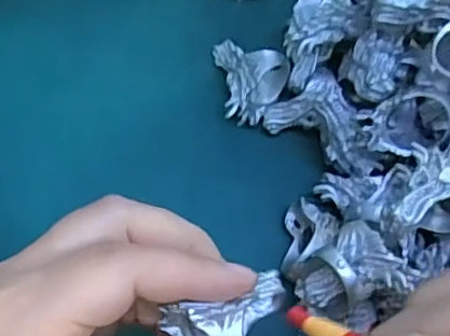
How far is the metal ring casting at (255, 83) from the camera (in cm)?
28.9
